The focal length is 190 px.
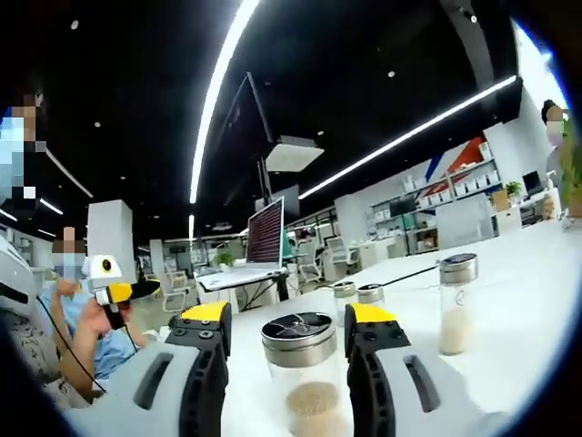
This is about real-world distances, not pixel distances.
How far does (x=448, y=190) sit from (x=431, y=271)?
4.731m

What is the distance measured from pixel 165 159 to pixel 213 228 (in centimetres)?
287.6

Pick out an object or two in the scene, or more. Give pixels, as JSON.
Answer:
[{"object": "white worktop", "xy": [518, 300]}]

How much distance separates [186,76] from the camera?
160.0 centimetres

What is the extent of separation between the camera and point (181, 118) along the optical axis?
224.2cm

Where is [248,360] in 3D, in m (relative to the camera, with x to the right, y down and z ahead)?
(-0.069, 0.242, 0.256)

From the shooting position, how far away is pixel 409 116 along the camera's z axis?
2.910 metres

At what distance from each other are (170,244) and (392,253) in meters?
6.007

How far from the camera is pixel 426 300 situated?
0.318 metres

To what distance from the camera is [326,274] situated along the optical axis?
4.115m

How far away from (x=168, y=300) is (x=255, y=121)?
2.510 m

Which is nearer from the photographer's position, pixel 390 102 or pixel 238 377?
pixel 238 377

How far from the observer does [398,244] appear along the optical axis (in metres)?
3.666

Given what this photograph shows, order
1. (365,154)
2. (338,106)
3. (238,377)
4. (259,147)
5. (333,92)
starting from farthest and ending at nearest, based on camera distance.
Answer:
1. (365,154)
2. (338,106)
3. (333,92)
4. (259,147)
5. (238,377)

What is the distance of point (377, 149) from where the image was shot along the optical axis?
11.579 ft

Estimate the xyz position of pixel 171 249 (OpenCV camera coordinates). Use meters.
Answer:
(-3.625, 0.973, 5.040)

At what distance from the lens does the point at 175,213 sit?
5.273 m

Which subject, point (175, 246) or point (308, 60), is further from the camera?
point (175, 246)
